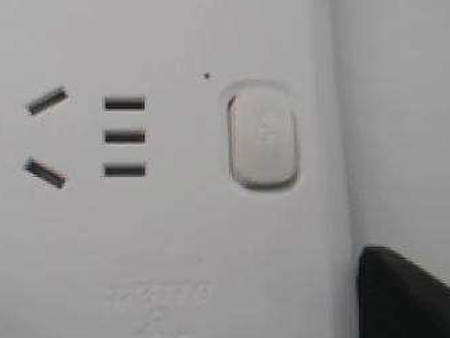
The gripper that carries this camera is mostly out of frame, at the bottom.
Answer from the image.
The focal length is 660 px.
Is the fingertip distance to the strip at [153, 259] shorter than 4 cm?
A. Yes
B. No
A.
